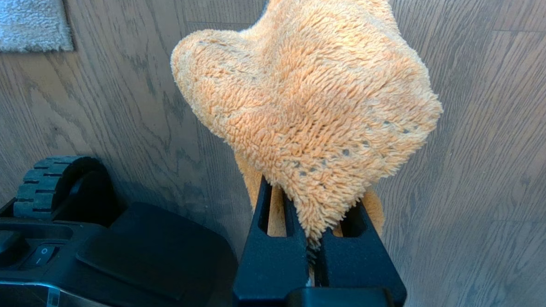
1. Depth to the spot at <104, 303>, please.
About 29.6 cm from the camera.
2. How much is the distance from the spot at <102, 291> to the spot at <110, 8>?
roughly 31.1 cm
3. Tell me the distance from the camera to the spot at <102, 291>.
I'd estimate 30.3 cm.
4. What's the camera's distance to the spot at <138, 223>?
The camera is 43.2 cm from the spot at <138, 223>.
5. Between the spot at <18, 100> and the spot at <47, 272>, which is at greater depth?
I'd go with the spot at <18, 100>.
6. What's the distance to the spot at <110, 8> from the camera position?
I'd estimate 34.4 cm.
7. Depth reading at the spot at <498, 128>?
It's about 31.6 cm away.
